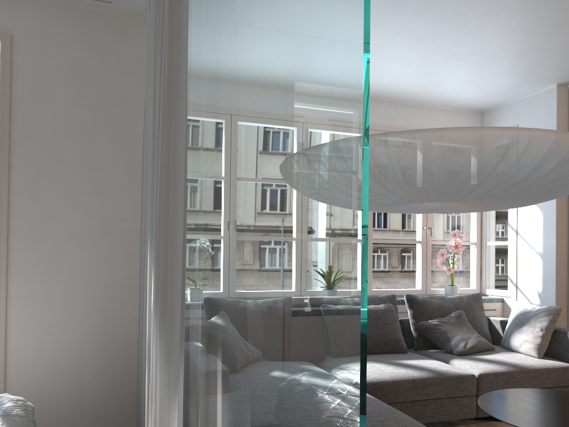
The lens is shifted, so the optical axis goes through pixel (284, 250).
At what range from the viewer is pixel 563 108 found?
4.45 meters

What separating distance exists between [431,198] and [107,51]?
2365 millimetres

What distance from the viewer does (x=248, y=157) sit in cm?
108

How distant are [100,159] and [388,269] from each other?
2011 inches

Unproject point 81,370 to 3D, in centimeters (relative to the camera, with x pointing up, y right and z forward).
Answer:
(-76, -129, 312)

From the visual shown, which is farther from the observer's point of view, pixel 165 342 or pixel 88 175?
pixel 88 175

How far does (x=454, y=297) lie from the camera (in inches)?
178

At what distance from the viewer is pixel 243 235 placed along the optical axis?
110 centimetres

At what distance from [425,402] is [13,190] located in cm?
296

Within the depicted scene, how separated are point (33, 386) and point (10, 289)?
2.02ft

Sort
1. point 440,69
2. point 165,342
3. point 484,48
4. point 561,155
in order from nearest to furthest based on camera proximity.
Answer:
point 165,342, point 561,155, point 484,48, point 440,69

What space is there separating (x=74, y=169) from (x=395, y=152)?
2.22 meters

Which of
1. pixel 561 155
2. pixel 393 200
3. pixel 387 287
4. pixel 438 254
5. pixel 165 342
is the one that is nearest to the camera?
pixel 165 342

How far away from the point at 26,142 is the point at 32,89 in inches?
13.0

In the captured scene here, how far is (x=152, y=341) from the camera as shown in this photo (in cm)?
158

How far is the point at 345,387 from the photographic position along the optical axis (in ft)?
2.00

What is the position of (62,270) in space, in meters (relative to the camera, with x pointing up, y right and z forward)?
(-0.13, -1.40, 3.09)

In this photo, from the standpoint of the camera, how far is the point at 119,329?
320 cm

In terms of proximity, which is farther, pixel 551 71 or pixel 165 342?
pixel 551 71

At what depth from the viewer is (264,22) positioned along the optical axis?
0.97 metres

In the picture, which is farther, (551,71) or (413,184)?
(551,71)

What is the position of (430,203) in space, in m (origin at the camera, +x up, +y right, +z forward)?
(0.23, 0.73, 2.47)

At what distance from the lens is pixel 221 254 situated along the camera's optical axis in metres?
1.33
